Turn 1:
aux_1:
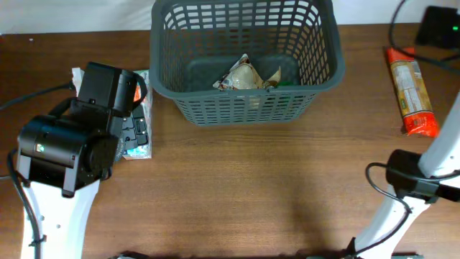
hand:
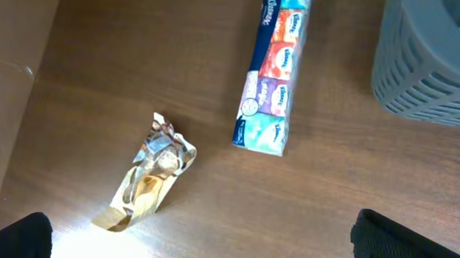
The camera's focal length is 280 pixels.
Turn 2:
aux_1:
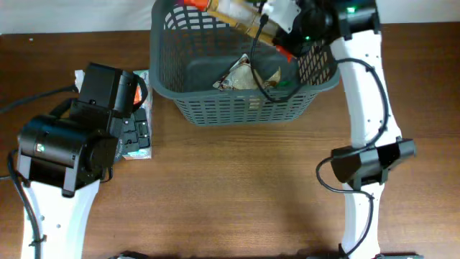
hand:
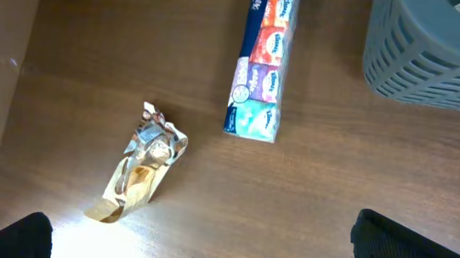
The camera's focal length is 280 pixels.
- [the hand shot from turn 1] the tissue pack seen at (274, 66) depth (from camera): 404 mm
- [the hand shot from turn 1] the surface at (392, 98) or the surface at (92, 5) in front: the surface at (392, 98)
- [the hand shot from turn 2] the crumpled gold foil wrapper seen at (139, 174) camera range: 431 mm
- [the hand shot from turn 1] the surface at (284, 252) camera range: 420 mm
